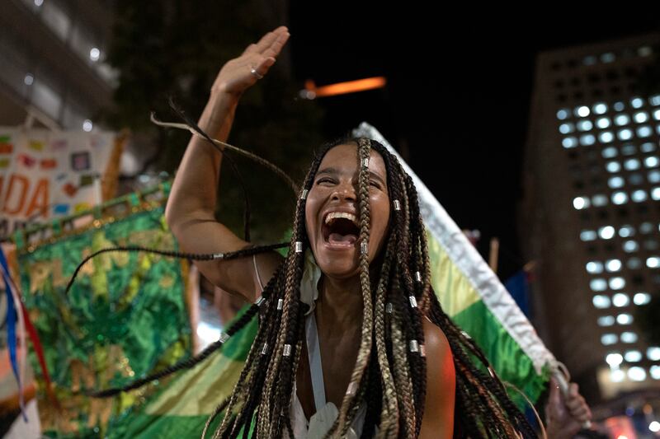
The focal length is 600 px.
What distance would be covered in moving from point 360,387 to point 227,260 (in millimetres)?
727

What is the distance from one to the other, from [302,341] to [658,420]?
12818mm

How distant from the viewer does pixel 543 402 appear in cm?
256

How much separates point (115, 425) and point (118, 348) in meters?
1.28

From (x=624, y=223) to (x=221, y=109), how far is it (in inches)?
2688

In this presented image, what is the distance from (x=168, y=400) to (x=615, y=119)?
5364 centimetres

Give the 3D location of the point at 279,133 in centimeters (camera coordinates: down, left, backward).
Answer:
(-132, 78, -919)

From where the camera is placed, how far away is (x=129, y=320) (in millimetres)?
3992

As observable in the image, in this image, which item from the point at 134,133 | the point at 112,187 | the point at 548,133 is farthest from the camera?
the point at 548,133

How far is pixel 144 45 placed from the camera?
8883 millimetres

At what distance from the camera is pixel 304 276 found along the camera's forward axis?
71.6 inches

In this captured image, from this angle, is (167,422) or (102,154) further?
(102,154)

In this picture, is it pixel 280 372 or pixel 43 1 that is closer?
pixel 280 372

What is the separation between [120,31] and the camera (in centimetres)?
880

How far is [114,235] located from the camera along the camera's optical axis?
408 centimetres

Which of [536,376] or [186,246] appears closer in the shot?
[186,246]

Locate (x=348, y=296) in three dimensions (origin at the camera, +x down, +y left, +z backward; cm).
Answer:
(23, -5, -176)

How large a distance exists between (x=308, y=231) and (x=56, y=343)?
312cm

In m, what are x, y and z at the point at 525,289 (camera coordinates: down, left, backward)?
(0.54, -1.49, -4.57)

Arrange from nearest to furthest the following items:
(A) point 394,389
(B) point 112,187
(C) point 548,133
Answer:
(A) point 394,389 → (B) point 112,187 → (C) point 548,133

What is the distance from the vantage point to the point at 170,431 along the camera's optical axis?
2605 millimetres

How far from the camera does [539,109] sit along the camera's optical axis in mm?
76312

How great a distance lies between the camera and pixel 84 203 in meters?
5.96
